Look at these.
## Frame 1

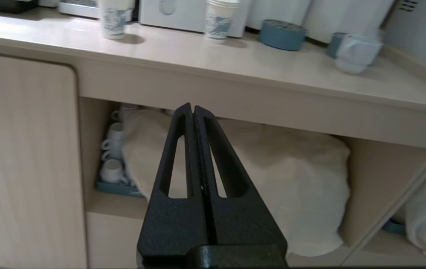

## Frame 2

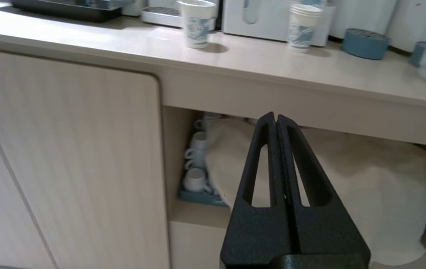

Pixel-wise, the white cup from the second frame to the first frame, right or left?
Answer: left
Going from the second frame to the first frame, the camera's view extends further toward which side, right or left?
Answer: right
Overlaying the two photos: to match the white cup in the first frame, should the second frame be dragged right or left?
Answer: left
